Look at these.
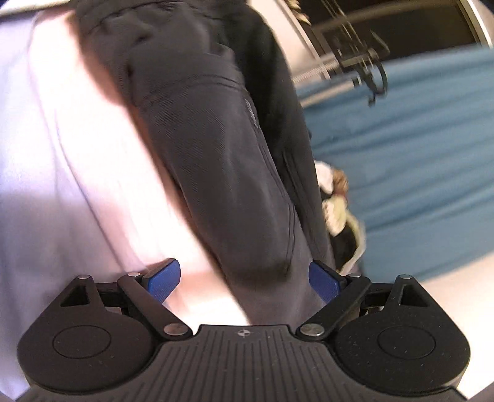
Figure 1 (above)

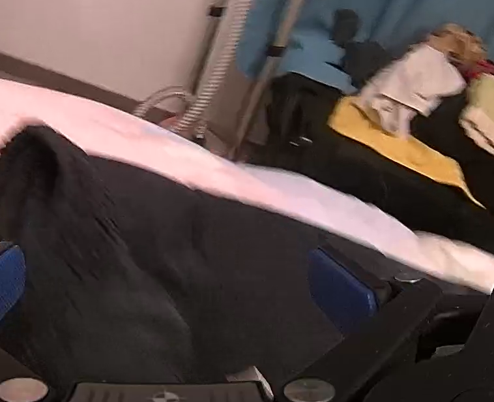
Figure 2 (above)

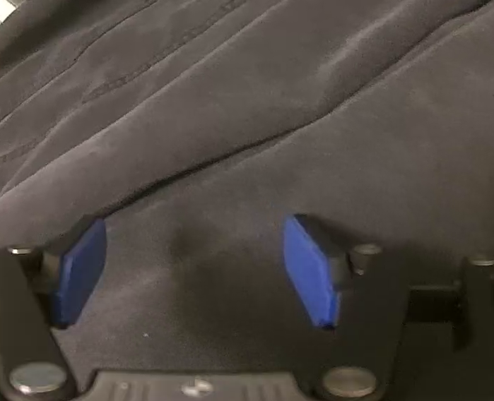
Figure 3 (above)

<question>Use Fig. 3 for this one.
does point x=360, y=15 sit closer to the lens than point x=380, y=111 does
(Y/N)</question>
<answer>N.</answer>
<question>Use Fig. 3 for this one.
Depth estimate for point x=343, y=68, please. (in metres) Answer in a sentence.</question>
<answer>The range from the camera to point x=343, y=68 is 0.17 metres.</answer>
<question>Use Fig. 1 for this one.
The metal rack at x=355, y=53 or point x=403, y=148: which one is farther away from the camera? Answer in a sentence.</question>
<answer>Comparing point x=403, y=148 and the metal rack at x=355, y=53, the more distant object is point x=403, y=148.</answer>
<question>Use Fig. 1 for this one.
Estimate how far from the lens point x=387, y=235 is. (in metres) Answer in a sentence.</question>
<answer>The scene depth at point x=387, y=235 is 1.46 metres.</answer>
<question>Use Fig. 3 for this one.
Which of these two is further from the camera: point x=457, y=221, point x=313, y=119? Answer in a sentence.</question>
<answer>Between point x=457, y=221 and point x=313, y=119, the greater distance from the camera belongs to point x=313, y=119.</answer>
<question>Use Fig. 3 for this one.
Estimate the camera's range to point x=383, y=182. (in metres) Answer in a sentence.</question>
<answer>Point x=383, y=182 is at a depth of 0.15 metres.</answer>
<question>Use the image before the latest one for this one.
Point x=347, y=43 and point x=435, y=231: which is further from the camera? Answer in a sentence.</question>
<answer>Of point x=347, y=43 and point x=435, y=231, the one with the larger depth is point x=347, y=43.</answer>
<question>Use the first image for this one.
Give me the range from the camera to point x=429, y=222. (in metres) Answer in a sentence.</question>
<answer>The camera sees point x=429, y=222 at a depth of 1.28 metres.</answer>
